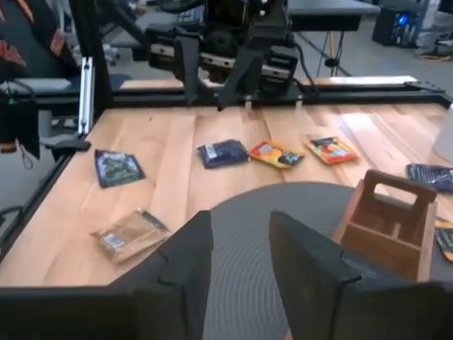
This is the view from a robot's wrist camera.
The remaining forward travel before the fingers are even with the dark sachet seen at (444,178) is 11.6 inches.
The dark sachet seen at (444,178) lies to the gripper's right.
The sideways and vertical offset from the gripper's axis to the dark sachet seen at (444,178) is 12.1 inches to the right and 3.9 inches down.
